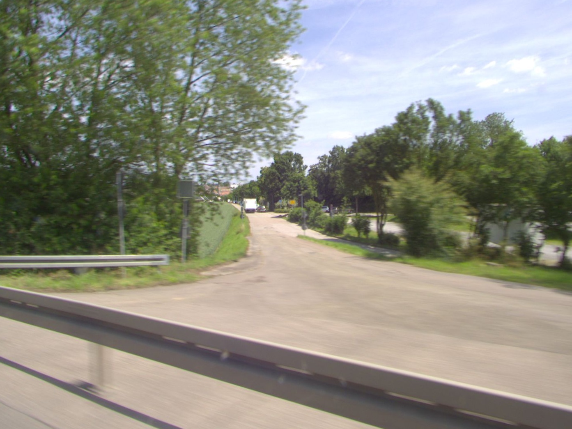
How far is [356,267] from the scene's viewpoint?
1469cm

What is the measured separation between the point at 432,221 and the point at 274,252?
9.14 metres

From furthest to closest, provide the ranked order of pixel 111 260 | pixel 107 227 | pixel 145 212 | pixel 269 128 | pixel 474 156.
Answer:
pixel 474 156, pixel 269 128, pixel 145 212, pixel 107 227, pixel 111 260

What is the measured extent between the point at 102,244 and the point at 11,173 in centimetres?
321

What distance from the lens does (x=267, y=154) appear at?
18743 millimetres

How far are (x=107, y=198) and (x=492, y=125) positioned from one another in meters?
75.8

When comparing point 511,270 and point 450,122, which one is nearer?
point 511,270

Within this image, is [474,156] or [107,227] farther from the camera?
[474,156]

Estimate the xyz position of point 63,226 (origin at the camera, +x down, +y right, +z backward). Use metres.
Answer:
(0.37, -7.30, -13.22)

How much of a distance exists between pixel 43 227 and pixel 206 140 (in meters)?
7.95

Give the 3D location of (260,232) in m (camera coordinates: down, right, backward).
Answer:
(2.04, -3.04, -47.65)

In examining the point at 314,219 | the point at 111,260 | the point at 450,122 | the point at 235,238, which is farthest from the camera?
the point at 314,219

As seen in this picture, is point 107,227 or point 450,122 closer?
point 107,227

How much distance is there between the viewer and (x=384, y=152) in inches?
1233

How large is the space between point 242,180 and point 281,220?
167ft

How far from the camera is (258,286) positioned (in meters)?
10.8

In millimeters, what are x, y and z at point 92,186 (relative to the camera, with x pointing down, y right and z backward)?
(-818, -5954, -12385)

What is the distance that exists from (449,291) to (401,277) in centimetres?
207

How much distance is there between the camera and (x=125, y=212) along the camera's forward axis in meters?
13.8

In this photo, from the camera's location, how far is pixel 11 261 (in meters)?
10.5

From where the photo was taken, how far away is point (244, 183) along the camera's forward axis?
18.4 m

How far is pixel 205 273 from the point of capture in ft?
44.4

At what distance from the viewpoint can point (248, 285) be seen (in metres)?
10.9
